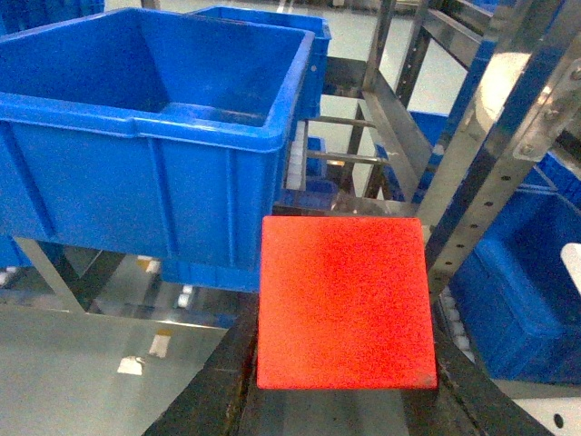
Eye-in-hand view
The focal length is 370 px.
<question>How broad is the plain matte red magnetic block?</question>
<answer>approximately 34 millimeters</answer>
<question>From the camera, how far is the plain matte red magnetic block?</question>
<answer>approximately 73 millimeters</answer>
<question>Measure the straight-line distance from the plain matte red magnetic block to the solid deep blue crate.</question>
<answer>approximately 254 millimeters</answer>
